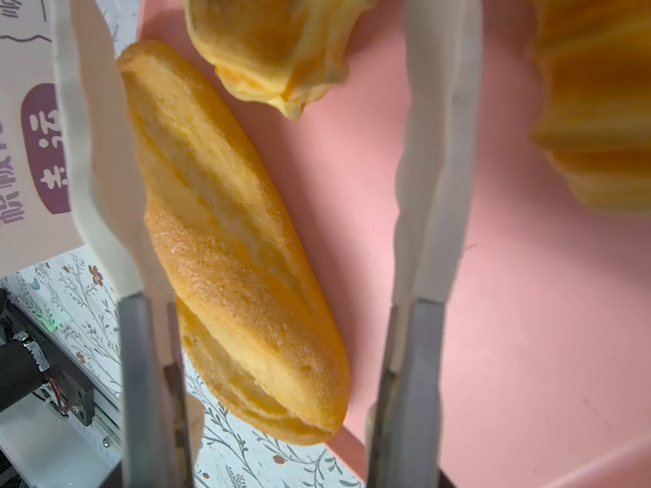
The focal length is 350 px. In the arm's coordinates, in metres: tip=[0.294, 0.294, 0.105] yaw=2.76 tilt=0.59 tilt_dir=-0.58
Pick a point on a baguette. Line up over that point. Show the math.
Baguette: pixel (262, 344)
Going straight down, the gripper lands at: (377, 298)
Offset right in the picture ≈ -0.032 m
Offset up in the picture ≈ -0.007 m
Picture right, in the arm's axes = (cos(yaw), sin(yaw)) = (cos(2.76), sin(2.76)) = (-0.928, 0.372)
Picture up, in the arm's axes = (-sin(yaw), cos(yaw)) = (-0.372, -0.928)
Move = offset right * picture right + offset up * picture up = -0.032 * (-0.928, 0.372) + (-0.007) * (-0.372, -0.928) = (0.032, -0.005) m
Target = tip + move = (0.294, 0.294) + (0.032, -0.005) = (0.326, 0.289) m
Distance to move = sqrt(0.032^2 + (-0.005)^2) = 0.032 m
Lined up before moving (within 0.02 m)? 0.032 >= 0.02, so no
